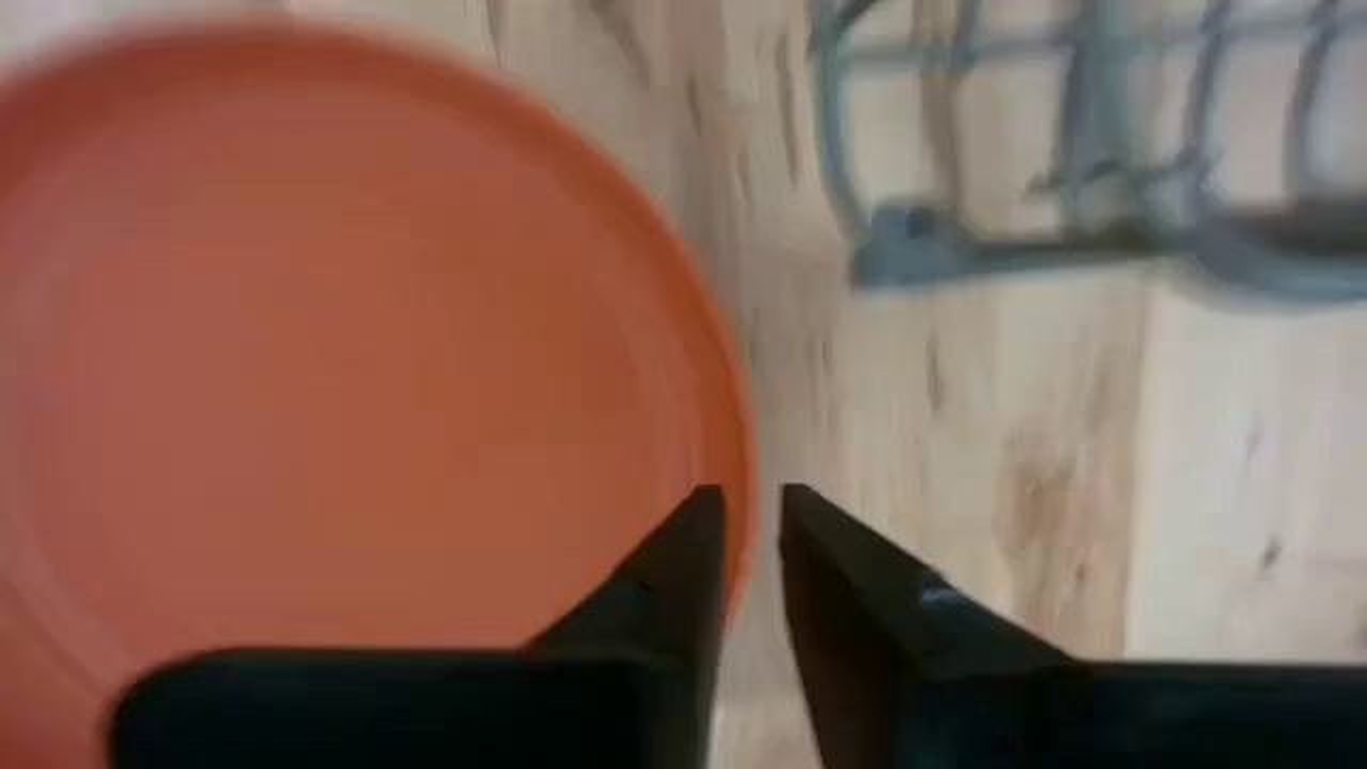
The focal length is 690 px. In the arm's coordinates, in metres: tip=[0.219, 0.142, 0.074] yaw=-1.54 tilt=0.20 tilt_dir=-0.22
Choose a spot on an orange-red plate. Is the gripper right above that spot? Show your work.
Orange-red plate: at (372, 391)
Spot straight below the gripper: (711, 411)
Gap right in the picture ≈ -0.088 m
Gap up in the picture ≈ 0.007 m
Picture right, in the arm's axes = (cos(yaw), sin(yaw)) = (cos(-1.54), sin(-1.54)) = (0.031, -1.000)
Picture up, in the arm's axes = (-sin(yaw), cos(yaw)) = (1.000, 0.031)
Move = gap right · picture right + gap up · picture up = -0.088 · (0.031, -1.000) + 0.007 · (1.000, 0.031) = (0.004, 0.088) m
New position = tip + move = (0.219, 0.142) + (0.004, 0.088) = (0.223, 0.230) m
Distance to move = √(0.004² + 0.088²) = 0.088 m
Lined up (within 0.02 m)? 0.088 ≥ 0.02, so no
